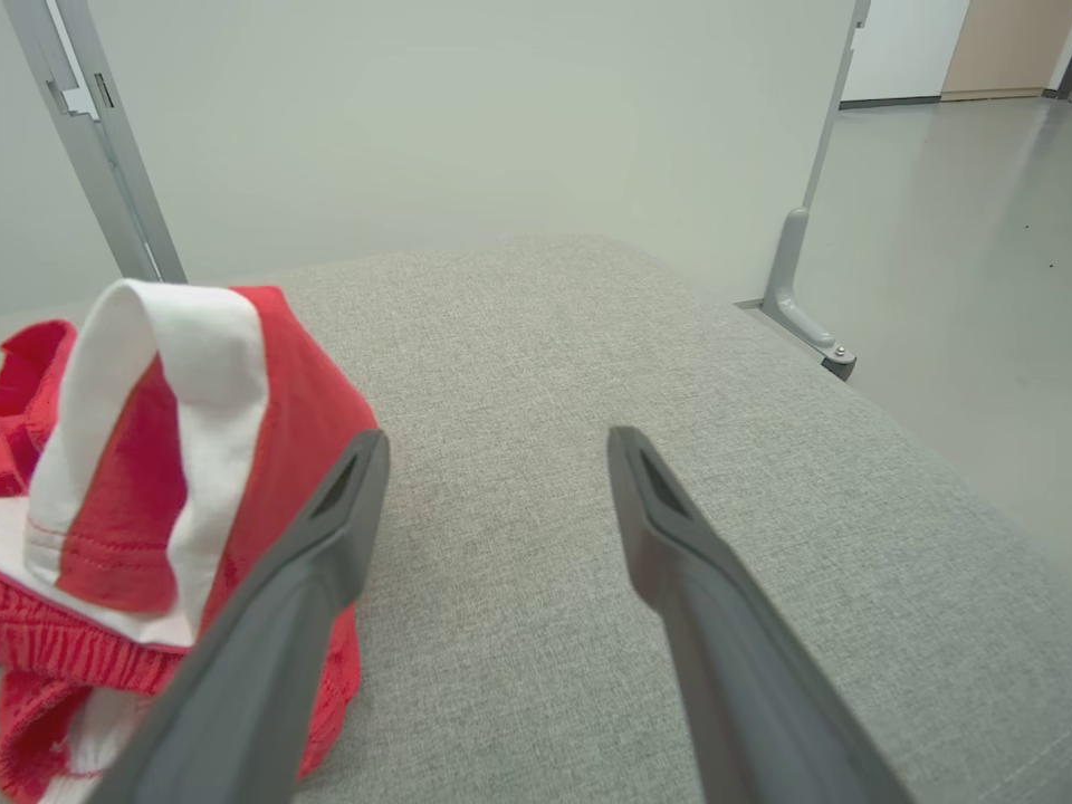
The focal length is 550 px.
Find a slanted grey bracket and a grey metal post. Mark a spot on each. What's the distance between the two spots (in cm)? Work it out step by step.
Slanted grey bracket: pixel (783, 308), depth ~ 99.0 cm
Grey metal post: pixel (93, 126), depth ~ 61.4 cm
Gap in the image plane ~ 100.7 cm
Depth gap = 99.0 - 61.4 = 37.6 cm
Distance = sqrt(gap in the image plane**2 + depth gap**2) = sqrt(100.7**2 + 37.6**2) = 107.5 cm
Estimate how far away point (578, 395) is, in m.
0.294
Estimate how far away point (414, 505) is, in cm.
23.6
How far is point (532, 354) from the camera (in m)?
0.328
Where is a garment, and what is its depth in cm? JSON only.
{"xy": [44, 537], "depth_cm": 13.4}
